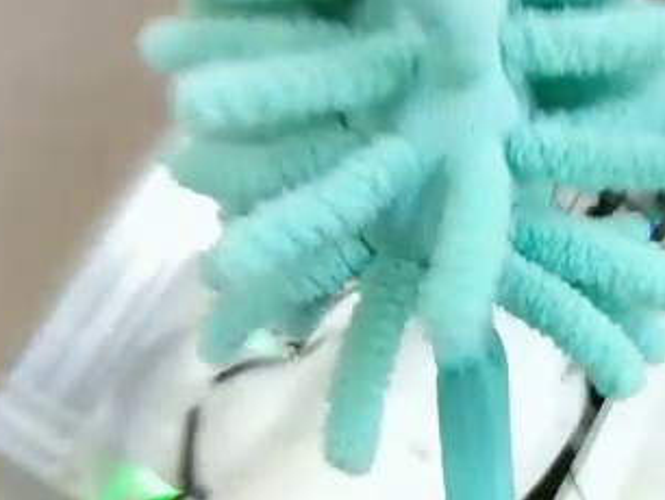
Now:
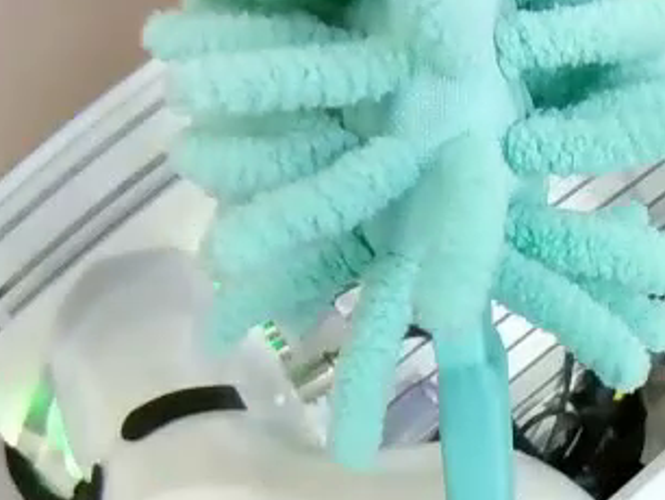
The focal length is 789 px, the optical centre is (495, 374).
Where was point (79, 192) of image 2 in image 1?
[108, 308]
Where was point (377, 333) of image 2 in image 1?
moved
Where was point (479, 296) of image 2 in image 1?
moved
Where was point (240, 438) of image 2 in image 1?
[272, 363]
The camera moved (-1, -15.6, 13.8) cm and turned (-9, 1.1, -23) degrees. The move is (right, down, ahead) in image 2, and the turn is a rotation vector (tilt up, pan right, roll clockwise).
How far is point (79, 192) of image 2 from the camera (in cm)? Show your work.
Match in image 1: (108, 308)
Lens distortion: too large to triangulate
Depth ≈ 43.4 cm
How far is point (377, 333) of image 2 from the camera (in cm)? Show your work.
Match in image 1: it moved, so can't triangulate
Depth ≈ 10.3 cm
